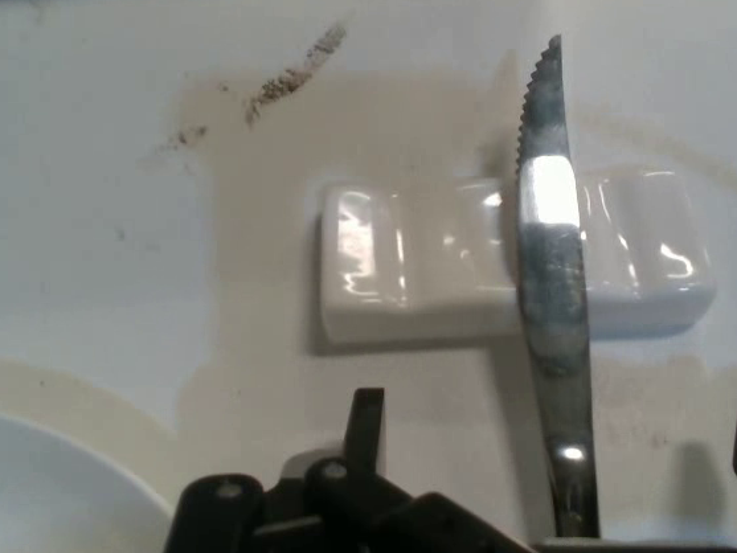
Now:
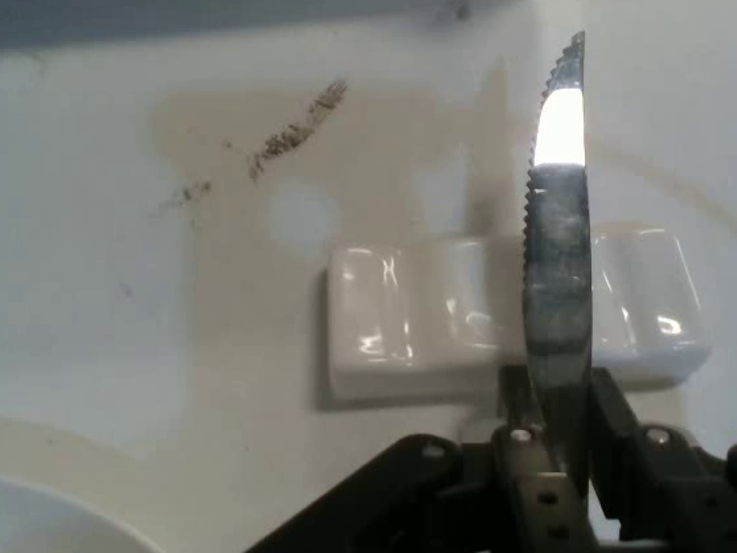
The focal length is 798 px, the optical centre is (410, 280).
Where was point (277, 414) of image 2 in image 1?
[272, 359]
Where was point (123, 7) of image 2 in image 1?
out of view
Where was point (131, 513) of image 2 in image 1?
[124, 456]
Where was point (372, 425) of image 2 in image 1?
[368, 370]
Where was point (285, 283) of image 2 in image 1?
[281, 229]
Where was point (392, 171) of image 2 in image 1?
[391, 116]
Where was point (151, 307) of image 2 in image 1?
[145, 252]
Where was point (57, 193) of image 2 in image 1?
[51, 138]
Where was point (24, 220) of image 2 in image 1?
[18, 164]
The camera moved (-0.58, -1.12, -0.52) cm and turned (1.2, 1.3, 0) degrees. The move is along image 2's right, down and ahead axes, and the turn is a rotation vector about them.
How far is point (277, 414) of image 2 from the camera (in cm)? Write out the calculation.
Match in image 1: (272, 359)
Lens distortion: small
Without the rotation = (272, 359) rotated by (-1.2, -1.3, 0) degrees = (253, 376)
Parallax in y = 376 - 414 = -38 px
Pixels from centre = 376 - 280 = 96 px
Depth = (focal length * move down - pixels from centre * move ahead) / parallax = (798 * (-1.12) - 96 * (-0.52)) / (-38) = (-893.76 - (-49.92)) / (-38) = -843.84 / (-38) = 22.2 cm
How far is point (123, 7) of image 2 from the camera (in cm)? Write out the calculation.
Match in image 1: out of view, so can't triangulate
Depth ~ 27.6 cm
